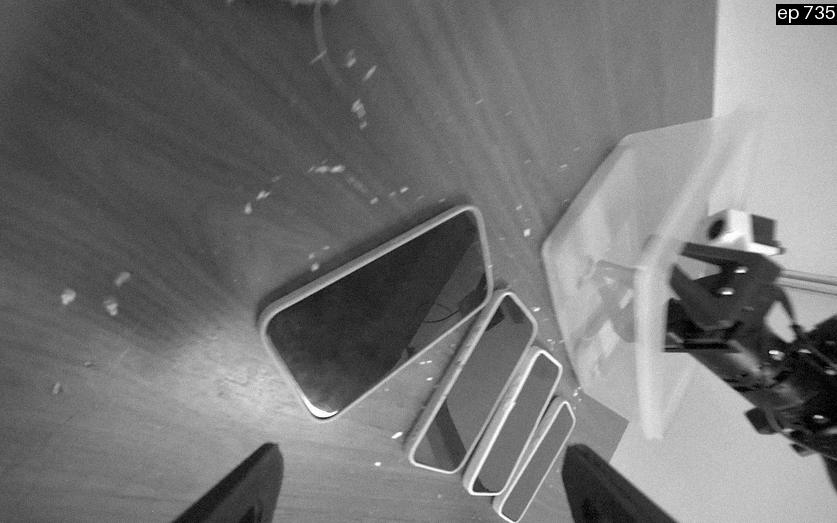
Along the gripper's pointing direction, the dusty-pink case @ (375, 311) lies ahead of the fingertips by 8.3 cm.
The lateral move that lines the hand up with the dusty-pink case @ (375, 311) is 2.5 cm left.
